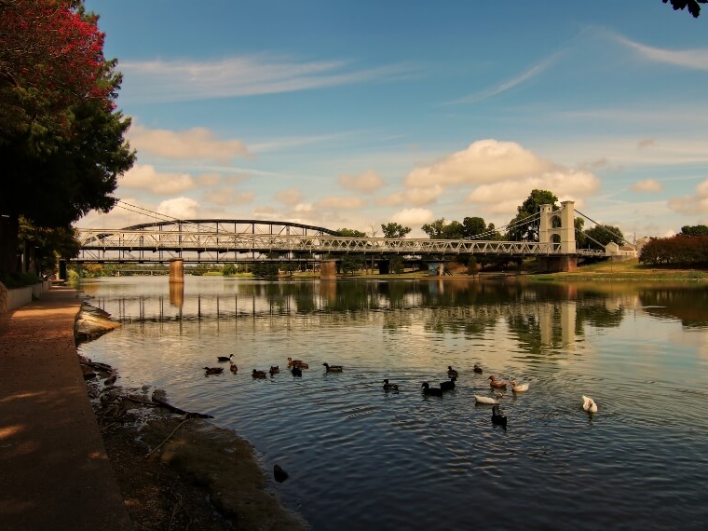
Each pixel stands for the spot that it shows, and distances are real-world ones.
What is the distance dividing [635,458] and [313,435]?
305 inches

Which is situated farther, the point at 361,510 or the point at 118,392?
the point at 118,392

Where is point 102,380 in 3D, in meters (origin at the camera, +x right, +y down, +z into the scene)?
(-9.60, 4.38, 20.94)

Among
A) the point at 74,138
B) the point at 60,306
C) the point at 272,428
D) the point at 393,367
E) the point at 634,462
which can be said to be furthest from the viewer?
the point at 60,306

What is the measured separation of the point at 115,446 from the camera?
1238cm

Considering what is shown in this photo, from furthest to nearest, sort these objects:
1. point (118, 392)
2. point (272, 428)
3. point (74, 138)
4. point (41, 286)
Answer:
point (41, 286) > point (74, 138) > point (118, 392) > point (272, 428)

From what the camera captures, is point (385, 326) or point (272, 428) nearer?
point (272, 428)

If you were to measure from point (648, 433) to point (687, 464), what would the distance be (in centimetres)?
219

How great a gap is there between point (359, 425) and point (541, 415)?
5.38m

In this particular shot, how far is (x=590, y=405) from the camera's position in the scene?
1625 centimetres

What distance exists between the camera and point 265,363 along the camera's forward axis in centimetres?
2582

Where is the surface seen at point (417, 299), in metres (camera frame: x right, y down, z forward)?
(8.20, 4.37, 70.70)

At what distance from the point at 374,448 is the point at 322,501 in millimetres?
3142

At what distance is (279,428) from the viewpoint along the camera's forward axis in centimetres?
1519

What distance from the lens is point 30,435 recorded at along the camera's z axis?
1029 centimetres

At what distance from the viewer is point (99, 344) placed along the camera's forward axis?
32.0m

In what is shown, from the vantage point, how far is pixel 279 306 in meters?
62.7

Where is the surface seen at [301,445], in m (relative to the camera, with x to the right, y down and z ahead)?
(-1.31, 4.48, 13.68)

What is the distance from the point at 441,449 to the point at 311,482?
11.5ft

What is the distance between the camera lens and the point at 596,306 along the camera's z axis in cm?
5435

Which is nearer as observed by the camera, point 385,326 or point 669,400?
point 669,400

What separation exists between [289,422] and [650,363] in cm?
1700

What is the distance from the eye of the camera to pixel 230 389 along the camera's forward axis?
1985 cm
